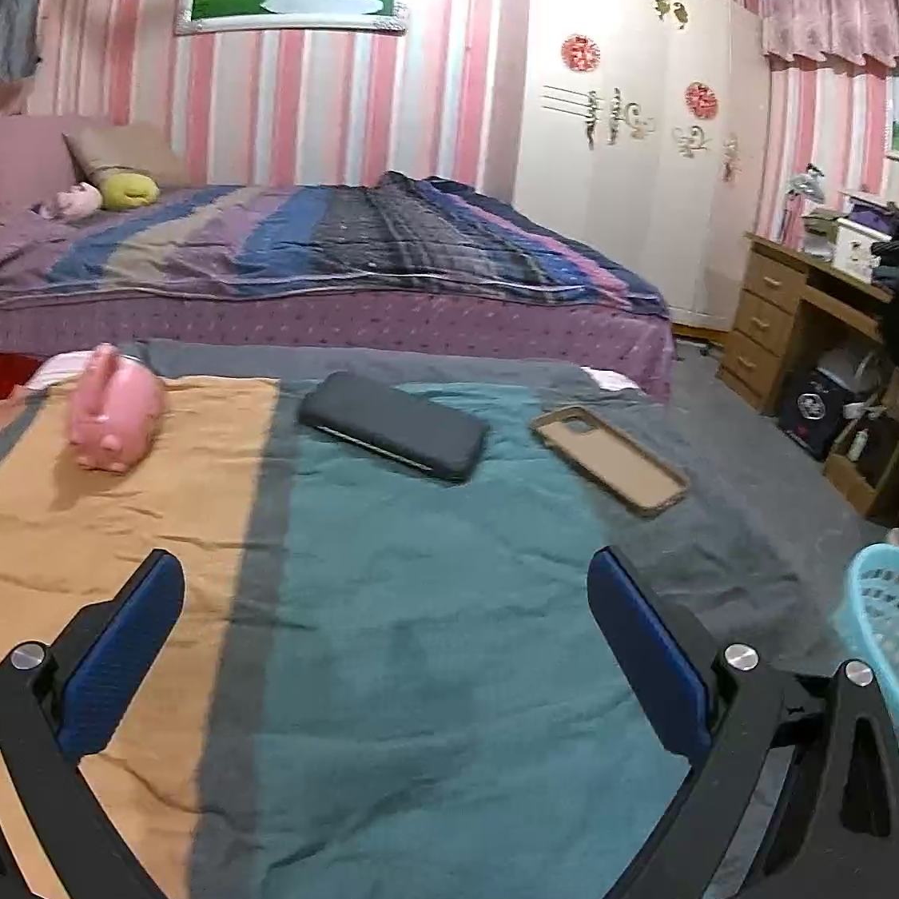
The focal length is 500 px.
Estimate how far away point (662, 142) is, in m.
1.94
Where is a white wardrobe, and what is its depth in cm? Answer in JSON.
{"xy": [623, 148], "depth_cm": 196.9}
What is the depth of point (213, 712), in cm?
19.6
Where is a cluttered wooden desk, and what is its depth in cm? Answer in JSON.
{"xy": [783, 308], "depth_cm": 153.9}
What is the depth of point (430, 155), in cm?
254.2
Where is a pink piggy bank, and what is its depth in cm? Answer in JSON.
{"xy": [116, 411], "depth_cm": 32.3}
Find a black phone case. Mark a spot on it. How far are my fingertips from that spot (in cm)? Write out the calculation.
Where the fingertips would meet: at (381, 544), depth: about 13.1 cm
Black phone case: at (393, 425), depth: about 40.5 cm
Ahead = object depth - fingertip depth = 40.5 - 13.1 = 27.4 cm
Right of the fingertips: about 0.9 cm
Down from the fingertips: about -2.7 cm
Distance = sqrt(ahead^2 + right^2 + down^2) = sqrt(27.4^2 + 0.9^2 + (-2.7)^2) = 27.5 cm
